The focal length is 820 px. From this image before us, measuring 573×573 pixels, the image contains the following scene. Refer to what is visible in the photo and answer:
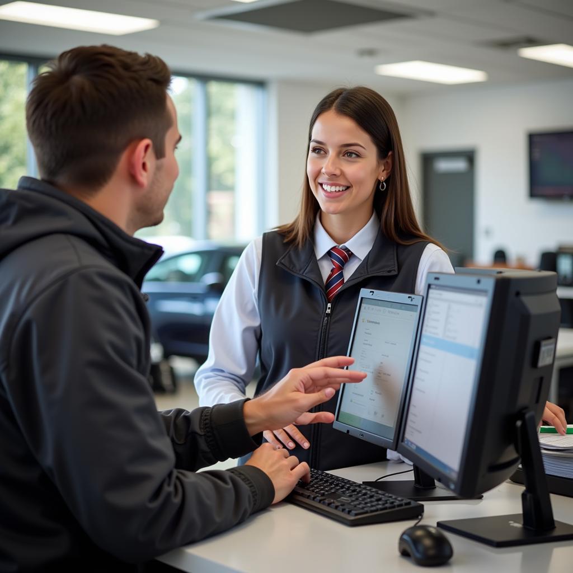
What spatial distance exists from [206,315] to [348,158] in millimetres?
4651

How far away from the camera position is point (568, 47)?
24.4ft

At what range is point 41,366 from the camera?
47.7 inches

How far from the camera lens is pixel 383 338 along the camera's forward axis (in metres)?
1.73

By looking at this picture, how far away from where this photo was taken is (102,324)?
1226 millimetres

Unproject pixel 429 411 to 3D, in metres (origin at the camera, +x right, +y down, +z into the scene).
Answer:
(0.26, 0.22, 1.48)

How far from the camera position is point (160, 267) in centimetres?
729

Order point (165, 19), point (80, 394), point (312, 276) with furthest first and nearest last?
point (165, 19)
point (312, 276)
point (80, 394)

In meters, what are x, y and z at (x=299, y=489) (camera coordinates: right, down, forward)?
(0.03, 0.41, 1.67)

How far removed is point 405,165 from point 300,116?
7850mm

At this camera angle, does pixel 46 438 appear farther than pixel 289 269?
No

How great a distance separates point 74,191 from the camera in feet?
4.49

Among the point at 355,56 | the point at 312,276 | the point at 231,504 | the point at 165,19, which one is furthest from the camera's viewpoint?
the point at 355,56

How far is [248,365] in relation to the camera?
2.24m

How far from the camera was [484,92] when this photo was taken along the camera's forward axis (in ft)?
33.5

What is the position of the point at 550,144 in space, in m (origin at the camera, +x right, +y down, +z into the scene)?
(3.05, -1.64, 9.51)

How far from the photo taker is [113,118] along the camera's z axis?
1.32 meters

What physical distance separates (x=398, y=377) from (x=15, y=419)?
2.46 ft

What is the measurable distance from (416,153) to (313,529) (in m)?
10.1

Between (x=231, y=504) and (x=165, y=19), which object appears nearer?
(x=231, y=504)

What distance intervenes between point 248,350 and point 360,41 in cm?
542

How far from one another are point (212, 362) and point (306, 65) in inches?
268
